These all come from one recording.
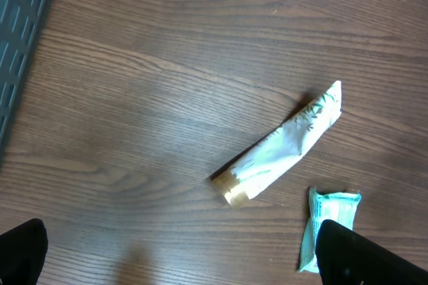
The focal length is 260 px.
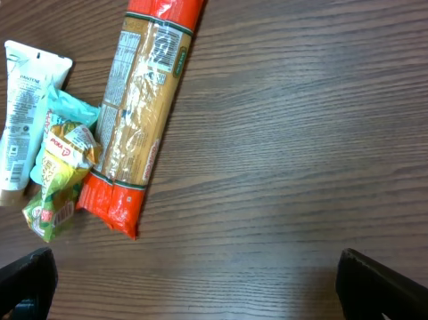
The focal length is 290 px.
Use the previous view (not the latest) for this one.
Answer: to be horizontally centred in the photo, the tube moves left.
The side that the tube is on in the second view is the left.
